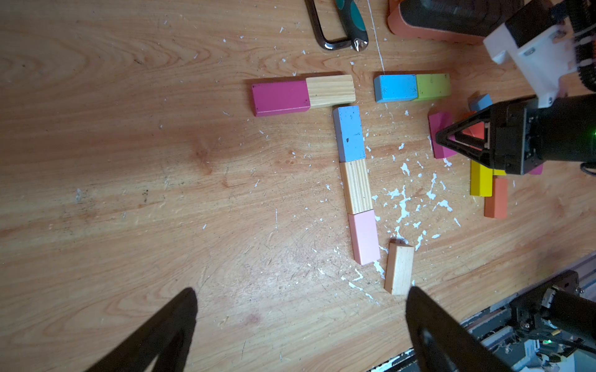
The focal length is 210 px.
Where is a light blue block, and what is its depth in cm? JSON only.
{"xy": [346, 115], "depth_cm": 24.6}
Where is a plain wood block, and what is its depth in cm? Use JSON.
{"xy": [400, 259], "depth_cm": 27.2}
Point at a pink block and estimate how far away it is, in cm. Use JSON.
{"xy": [282, 97], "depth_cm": 22.1}
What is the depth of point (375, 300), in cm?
27.7
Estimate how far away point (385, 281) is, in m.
0.281
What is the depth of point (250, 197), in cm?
22.5
